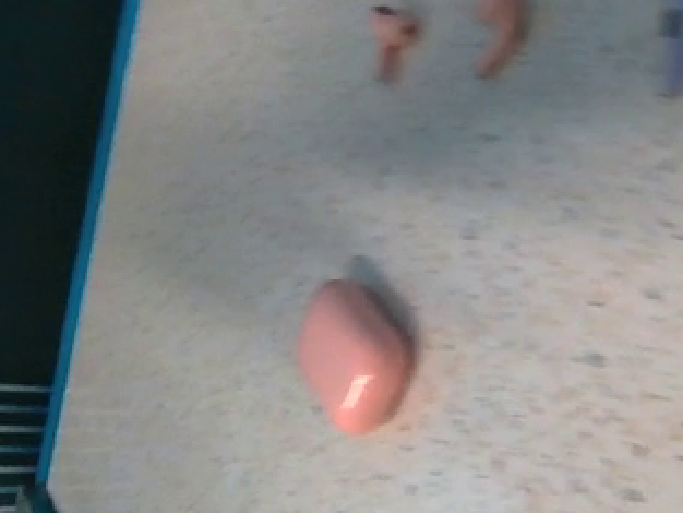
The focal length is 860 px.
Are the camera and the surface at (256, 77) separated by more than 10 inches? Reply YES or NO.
YES

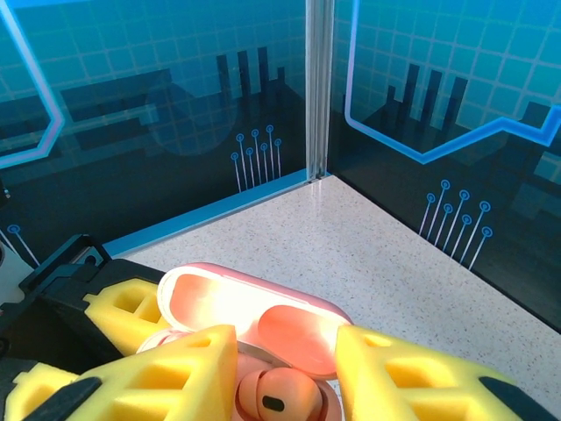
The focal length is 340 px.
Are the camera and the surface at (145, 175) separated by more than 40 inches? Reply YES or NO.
NO

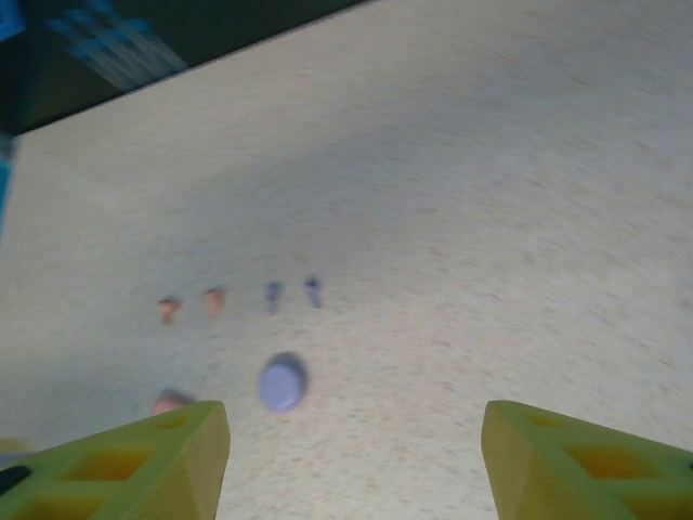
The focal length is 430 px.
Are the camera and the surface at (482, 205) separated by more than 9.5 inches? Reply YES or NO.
YES

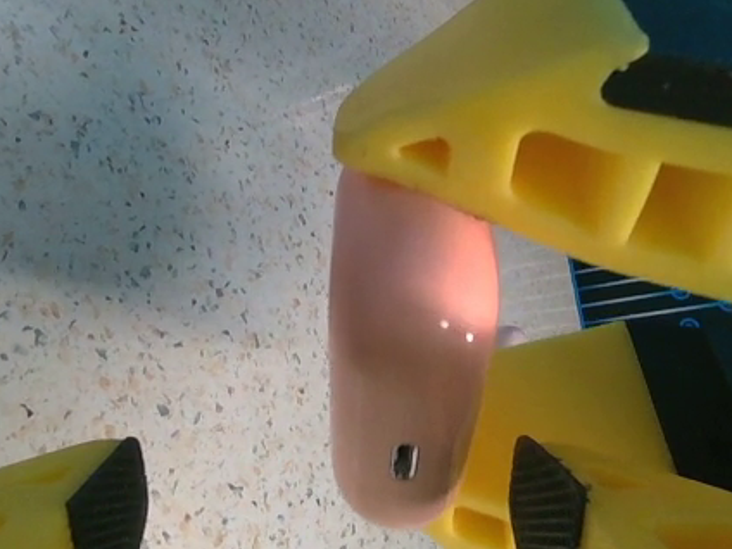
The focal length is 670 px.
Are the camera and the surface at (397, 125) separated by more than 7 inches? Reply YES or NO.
NO

